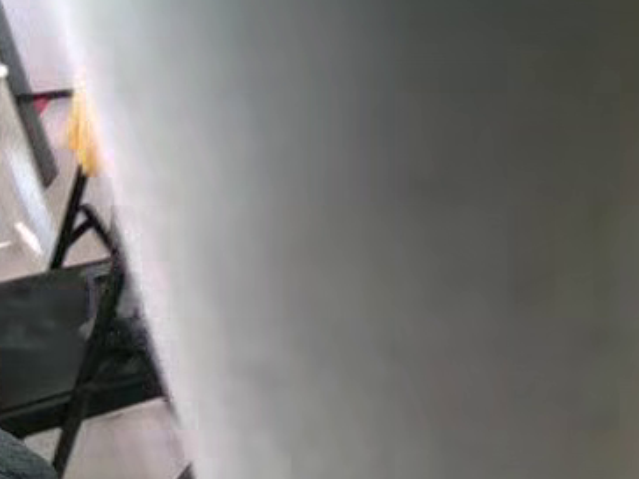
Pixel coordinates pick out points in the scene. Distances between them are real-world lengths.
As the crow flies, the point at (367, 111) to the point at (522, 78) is 1.2cm.
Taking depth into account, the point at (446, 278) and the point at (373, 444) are 1.4cm apart.
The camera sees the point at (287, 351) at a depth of 5.6cm.
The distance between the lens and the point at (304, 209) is 5.4cm.
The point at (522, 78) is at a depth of 5.2cm.
